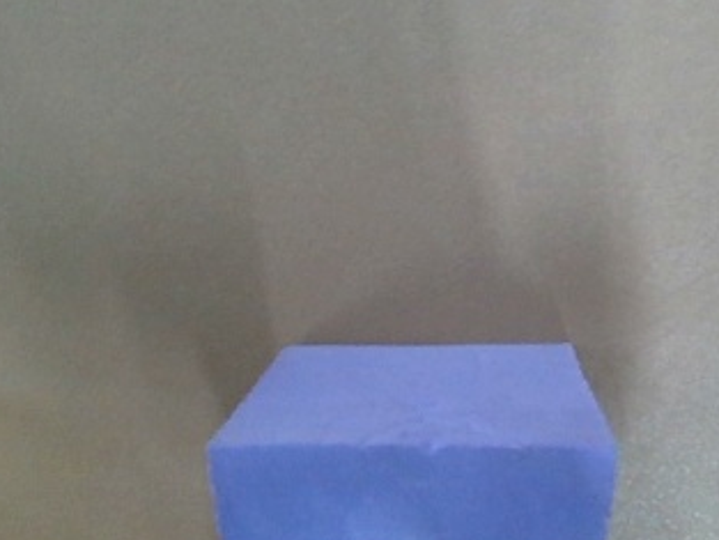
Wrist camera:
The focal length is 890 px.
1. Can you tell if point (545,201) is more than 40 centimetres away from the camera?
No
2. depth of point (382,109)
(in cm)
18.2 centimetres
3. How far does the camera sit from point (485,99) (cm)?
17.9 centimetres
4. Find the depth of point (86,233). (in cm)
19.6 centimetres
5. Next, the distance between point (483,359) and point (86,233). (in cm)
8.8 centimetres
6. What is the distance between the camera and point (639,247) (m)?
0.177 metres
